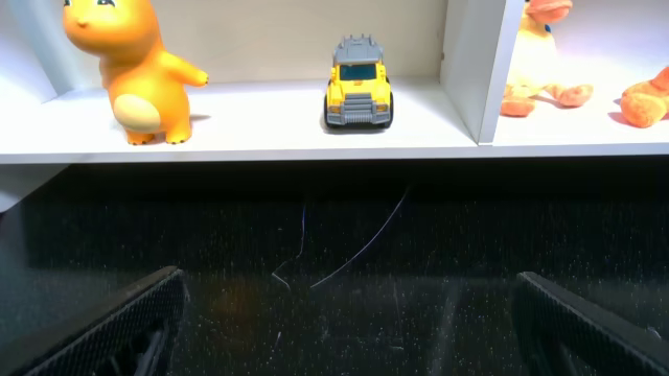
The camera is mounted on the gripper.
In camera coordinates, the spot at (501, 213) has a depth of 36.1 cm.
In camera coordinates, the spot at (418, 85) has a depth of 43.4 cm.
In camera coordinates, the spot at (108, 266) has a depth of 32.1 cm.
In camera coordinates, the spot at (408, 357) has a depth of 23.4 cm.
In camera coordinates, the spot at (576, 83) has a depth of 39.8 cm.
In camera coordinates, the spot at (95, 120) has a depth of 39.4 cm.
